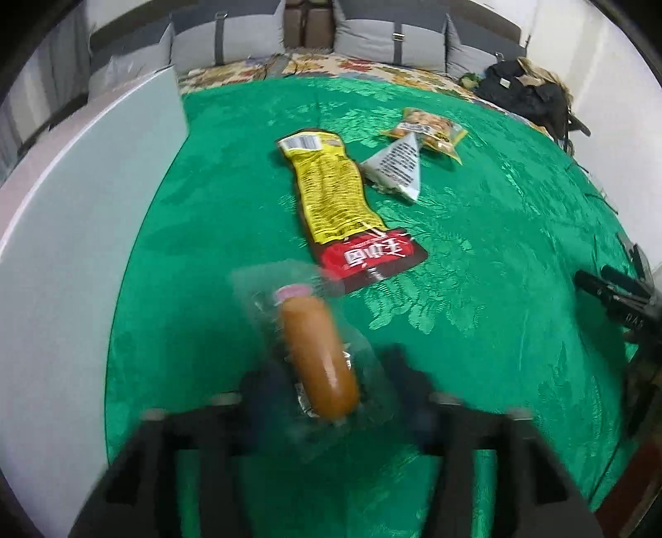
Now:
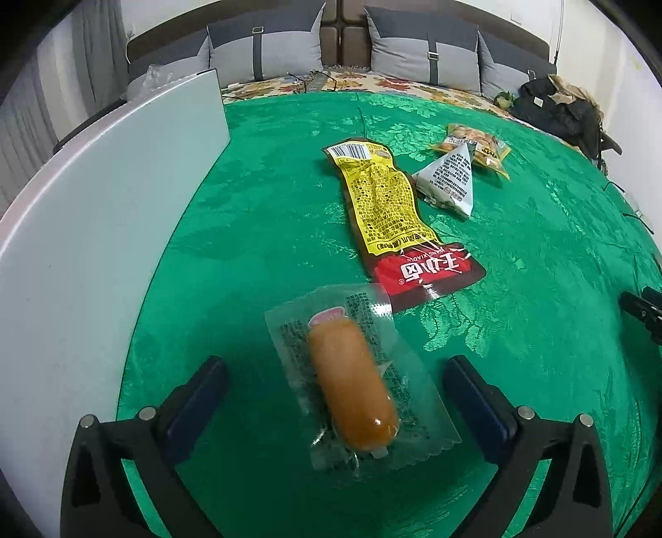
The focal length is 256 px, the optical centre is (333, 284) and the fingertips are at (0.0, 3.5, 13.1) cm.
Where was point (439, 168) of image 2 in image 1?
[386, 156]
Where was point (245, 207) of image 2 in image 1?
[205, 202]
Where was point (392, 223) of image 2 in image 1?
[337, 213]
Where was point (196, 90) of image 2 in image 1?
[155, 89]
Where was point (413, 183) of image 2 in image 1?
[362, 171]
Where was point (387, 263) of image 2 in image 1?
[333, 250]
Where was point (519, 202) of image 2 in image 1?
[470, 185]
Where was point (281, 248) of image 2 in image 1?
[239, 240]
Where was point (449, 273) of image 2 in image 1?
[391, 257]
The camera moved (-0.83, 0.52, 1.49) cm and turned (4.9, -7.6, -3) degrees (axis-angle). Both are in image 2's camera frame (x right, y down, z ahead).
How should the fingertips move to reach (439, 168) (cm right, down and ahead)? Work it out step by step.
In image 1: (386, 156)
Lens distortion: too large to triangulate
Estimated depth ~ 16.6 cm
Right of the camera ~ 7.9 cm
Down from the camera ~ -8.7 cm
Offset = (right, down, depth) - fingertips = (7.9, -8.7, 16.6) - (0.0, 3.5, 13.1) = (7.9, -12.2, 3.5) cm
Between the fingers? no
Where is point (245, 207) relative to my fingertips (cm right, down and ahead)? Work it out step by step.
In image 1: (205, 202)
Lens distortion: too large to triangulate
Estimated depth ~ 18.2 cm
Right of the camera ~ -6.8 cm
Down from the camera ~ -5.9 cm
Offset = (right, down, depth) - fingertips = (-6.8, -5.9, 18.2) - (0.0, 3.5, 13.1) = (-6.8, -9.4, 5.1) cm
Between the fingers? no
